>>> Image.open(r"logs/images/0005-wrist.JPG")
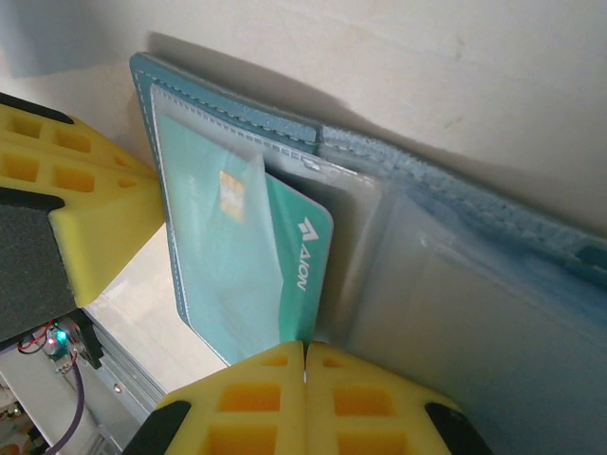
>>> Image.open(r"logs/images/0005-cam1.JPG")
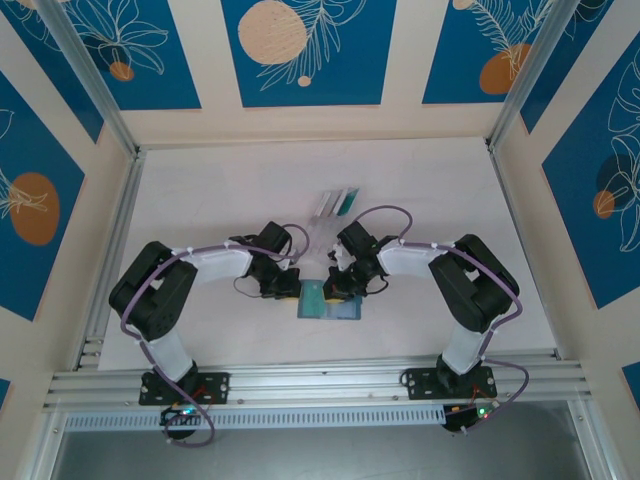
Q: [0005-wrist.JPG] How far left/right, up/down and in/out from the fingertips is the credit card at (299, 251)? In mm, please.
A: I'd say 2 mm left, 33 mm up and 2 mm back.
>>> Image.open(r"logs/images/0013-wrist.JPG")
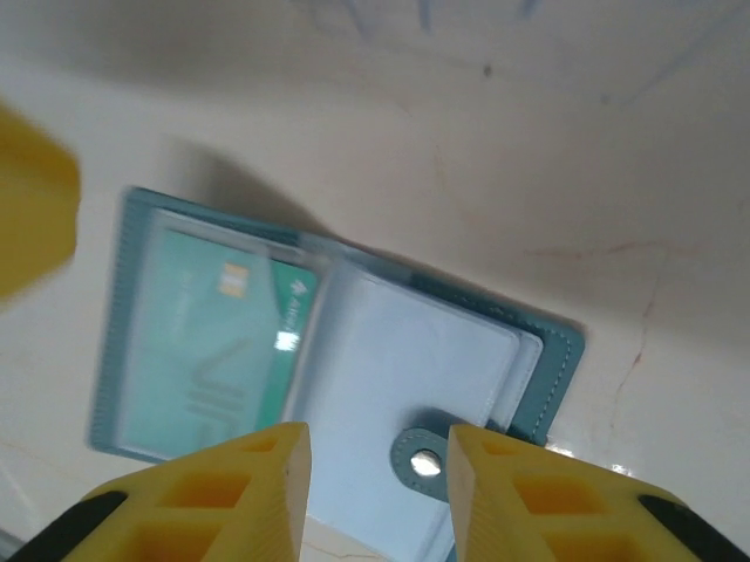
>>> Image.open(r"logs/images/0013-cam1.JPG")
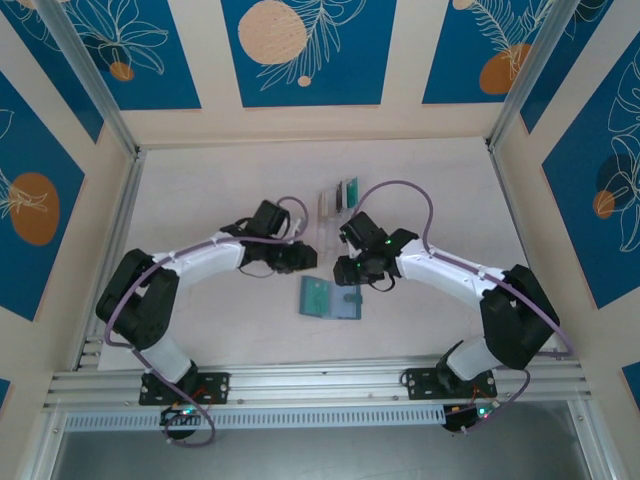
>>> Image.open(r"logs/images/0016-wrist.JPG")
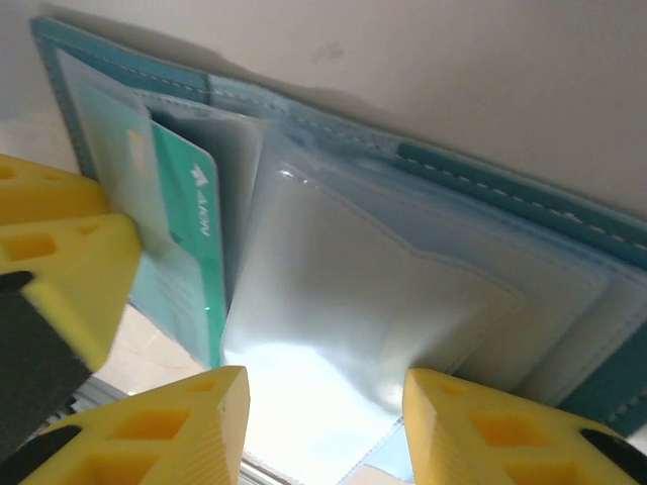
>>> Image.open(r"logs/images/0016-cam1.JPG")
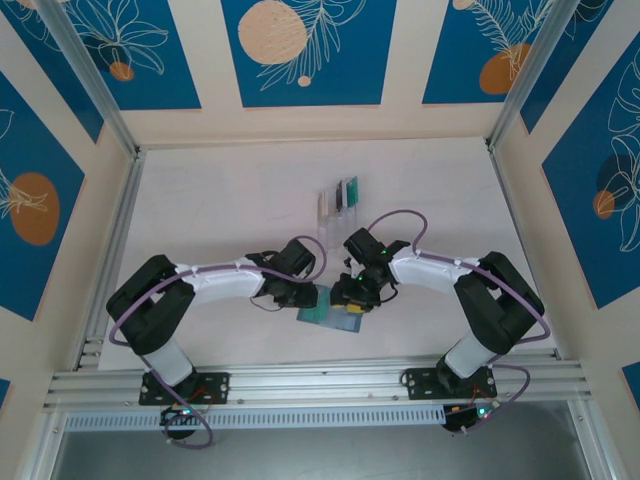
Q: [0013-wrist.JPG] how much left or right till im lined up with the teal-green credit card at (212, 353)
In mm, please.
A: It comes to 59 mm left.
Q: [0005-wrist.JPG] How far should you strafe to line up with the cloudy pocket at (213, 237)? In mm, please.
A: My estimate is 25 mm left.
